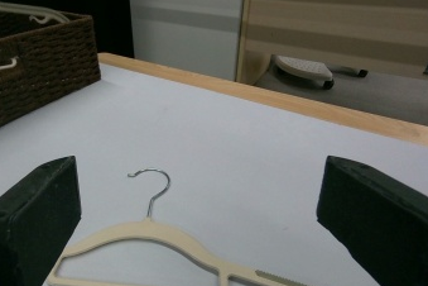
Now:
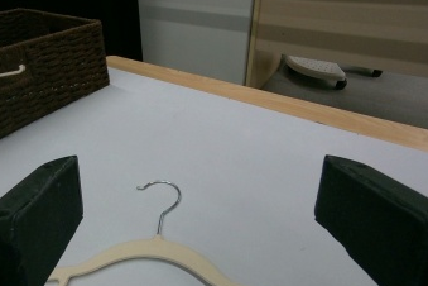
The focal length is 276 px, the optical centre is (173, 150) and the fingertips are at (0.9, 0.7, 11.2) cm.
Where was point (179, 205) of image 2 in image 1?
[169, 191]
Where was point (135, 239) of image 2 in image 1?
[126, 222]
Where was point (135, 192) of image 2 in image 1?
[126, 179]
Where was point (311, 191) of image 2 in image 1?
[305, 185]
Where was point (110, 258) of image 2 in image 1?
[101, 239]
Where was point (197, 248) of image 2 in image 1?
[186, 229]
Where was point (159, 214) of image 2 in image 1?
[149, 199]
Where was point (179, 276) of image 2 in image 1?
[169, 255]
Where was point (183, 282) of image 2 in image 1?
[172, 261]
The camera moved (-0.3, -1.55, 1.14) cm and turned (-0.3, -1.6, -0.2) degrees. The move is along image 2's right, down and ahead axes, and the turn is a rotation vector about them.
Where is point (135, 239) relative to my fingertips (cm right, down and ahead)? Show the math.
In image 1: (126, 222)
Lens distortion: small
Corrected for the turn = (126, 222) rotated by (0.3, 1.6, 0.2) degrees = (134, 220)
Parallax in y = 220 - 239 = -19 px
Pixels from centre = 220 - 150 = 70 px
Depth = (focal length * move down - pixels from centre * move ahead) / parallax = (276 * (-1.55) - 70 * 1.14) / (-19) = (-427.8 - 79.8) / (-19) = -507.6 / (-19) = 26.7 cm
Right of the camera = (x - centre x) * depth / focal length = (135 - 173) * 26.7 / 276 = -3.7 cm
Down from the camera = (y - centre y) * depth / focal length = (239 - 150) * 26.7 / 276 = 8.6 cm
Offset = (right, down, depth) - fingertips = (-3.7, 8.6, 26.7) - (0.9, 0.7, 11.2) = (-4.6, 7.9, 15.5) cm
If I closed now, would that point be between the fingertips? no
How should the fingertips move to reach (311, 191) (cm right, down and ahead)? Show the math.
In image 1: (305, 185)
Lens distortion: small
Corrected for the turn = (305, 185) rotated by (0.3, 1.6, 0.2) degrees = (314, 184)
Parallax in y = 184 - 191 = -7 px, too small to triangulate
Depth by eye ≈ 30.3 cm
Right of the camera = (x - centre x) * depth / focal length = (311 - 173) * 30.3 / 276 = 15.2 cm
Down from the camera = (y - centre y) * depth / focal length = (191 - 150) * 30.3 / 276 = 4.5 cm
Offset = (right, down, depth) - fingertips = (15.2, 4.5, 30.3) - (0.9, 0.7, 11.2) = (14.3, 3.8, 19.1) cm
If I closed now, would that point be between the fingertips? no
